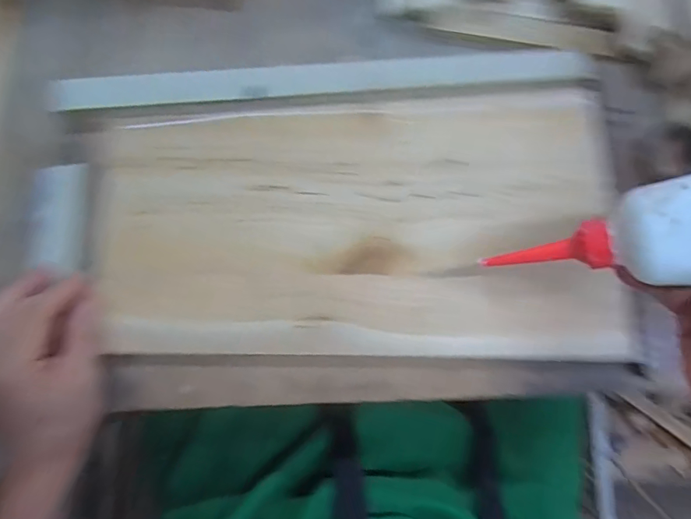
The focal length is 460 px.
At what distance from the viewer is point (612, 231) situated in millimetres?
254

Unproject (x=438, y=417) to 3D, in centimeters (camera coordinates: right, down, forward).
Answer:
(9.0, 15.3, 44.2)

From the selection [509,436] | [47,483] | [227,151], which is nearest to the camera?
[47,483]

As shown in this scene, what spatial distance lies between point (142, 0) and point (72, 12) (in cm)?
6.4

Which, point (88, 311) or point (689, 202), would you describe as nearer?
point (689, 202)

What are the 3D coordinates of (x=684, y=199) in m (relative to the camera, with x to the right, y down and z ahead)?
(0.172, -0.030, 0.230)

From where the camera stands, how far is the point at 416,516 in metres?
0.39

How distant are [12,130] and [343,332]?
1.117 ft

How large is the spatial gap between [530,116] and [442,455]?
0.32m

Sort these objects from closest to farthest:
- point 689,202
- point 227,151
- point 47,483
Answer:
point 689,202 → point 47,483 → point 227,151

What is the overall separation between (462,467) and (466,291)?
177 mm

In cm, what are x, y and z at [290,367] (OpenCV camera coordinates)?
(-4.3, 8.3, 35.4)

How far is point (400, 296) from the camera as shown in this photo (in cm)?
36.5

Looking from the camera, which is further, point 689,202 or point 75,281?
point 75,281

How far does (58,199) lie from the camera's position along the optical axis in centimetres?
37.4

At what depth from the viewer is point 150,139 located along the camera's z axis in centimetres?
38.8

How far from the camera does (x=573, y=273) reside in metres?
0.38

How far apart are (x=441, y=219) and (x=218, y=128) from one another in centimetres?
20.8

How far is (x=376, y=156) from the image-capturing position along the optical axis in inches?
15.95

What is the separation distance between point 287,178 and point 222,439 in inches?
9.86

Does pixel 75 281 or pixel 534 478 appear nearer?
pixel 75 281

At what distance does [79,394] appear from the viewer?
0.33 metres

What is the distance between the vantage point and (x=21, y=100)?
409 millimetres
